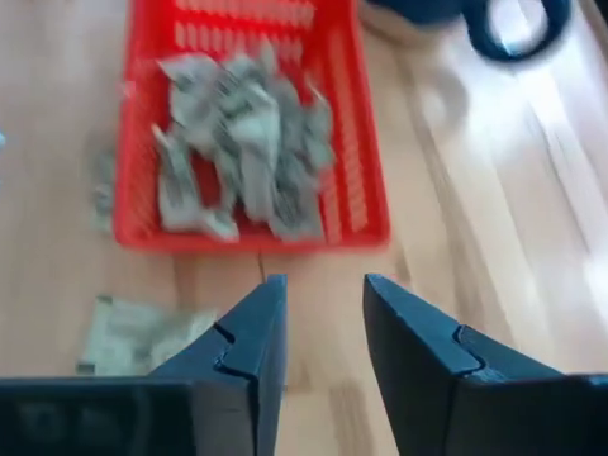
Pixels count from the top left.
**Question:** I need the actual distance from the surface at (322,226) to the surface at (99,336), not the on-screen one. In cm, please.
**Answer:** 11.8 centimetres

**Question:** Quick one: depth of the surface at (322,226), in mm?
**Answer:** 219 millimetres

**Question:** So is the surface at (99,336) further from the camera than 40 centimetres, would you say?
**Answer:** No

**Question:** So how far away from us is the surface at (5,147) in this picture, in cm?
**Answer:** 20.0 centimetres

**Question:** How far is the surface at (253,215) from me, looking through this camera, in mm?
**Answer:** 212 millimetres

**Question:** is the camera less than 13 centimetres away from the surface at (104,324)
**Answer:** No

